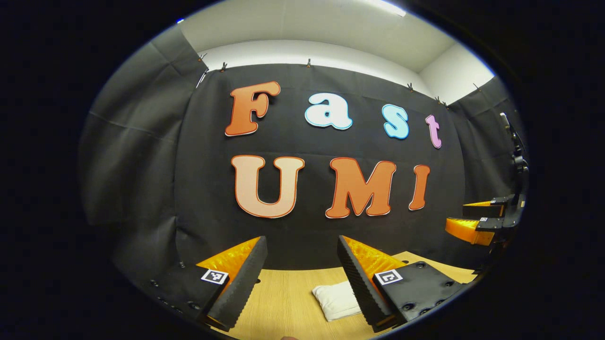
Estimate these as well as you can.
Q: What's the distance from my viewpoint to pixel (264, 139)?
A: Approx. 42.4 centimeters
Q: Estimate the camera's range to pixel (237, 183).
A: Approx. 40.7 centimeters
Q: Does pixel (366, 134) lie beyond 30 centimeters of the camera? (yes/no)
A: Yes
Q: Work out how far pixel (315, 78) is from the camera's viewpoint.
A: Approx. 45.0 centimeters
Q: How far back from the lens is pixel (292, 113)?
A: Approx. 43.9 centimeters
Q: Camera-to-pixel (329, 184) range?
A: Approx. 44.7 centimeters
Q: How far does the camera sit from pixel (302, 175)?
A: Approx. 43.6 centimeters
